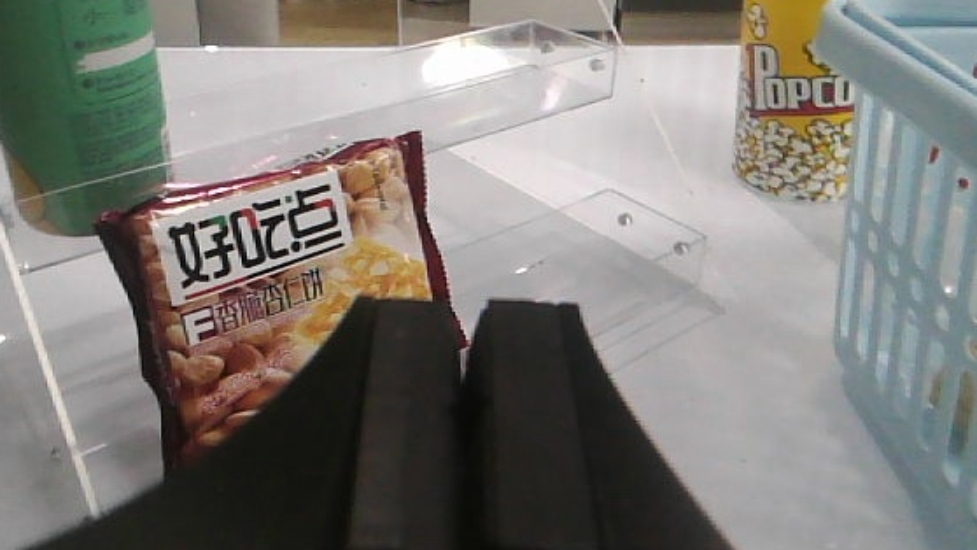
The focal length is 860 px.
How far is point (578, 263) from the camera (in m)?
0.538
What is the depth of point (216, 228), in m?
0.338
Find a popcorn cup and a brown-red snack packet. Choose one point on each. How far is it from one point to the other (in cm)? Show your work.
Popcorn cup: pixel (794, 126), depth ≈ 58.9 cm
Brown-red snack packet: pixel (242, 270), depth ≈ 34.4 cm
Gap in the image plane ≈ 32.1 cm
Depth gap = 58.9 - 34.4 = 24.5 cm
Total distance = √(gap in the image plane² + depth gap²) = √(32.1² + 24.5²) = 40.4 cm
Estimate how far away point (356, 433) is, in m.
0.085
